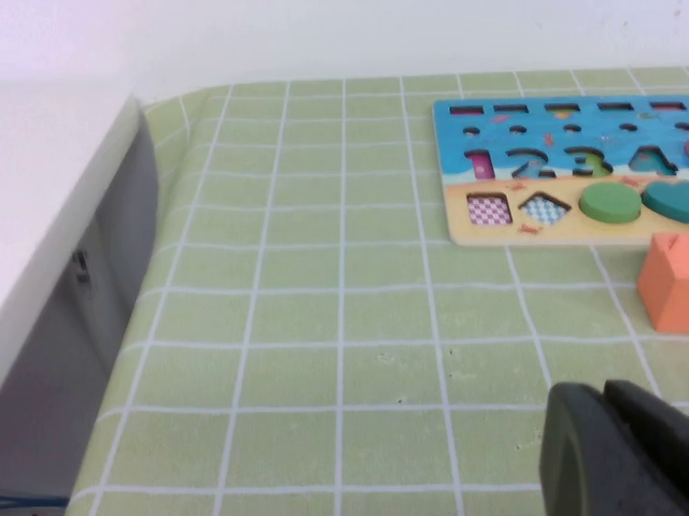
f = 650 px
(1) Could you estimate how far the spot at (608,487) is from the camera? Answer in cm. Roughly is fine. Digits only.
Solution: 8
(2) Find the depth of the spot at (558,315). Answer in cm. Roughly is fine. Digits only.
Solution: 33
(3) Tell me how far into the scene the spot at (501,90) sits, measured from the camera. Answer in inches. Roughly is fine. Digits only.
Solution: 21
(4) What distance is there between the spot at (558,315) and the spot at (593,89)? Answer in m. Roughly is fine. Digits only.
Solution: 0.27
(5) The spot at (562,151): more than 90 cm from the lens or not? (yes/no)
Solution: No.
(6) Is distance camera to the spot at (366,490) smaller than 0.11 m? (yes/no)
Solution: No.
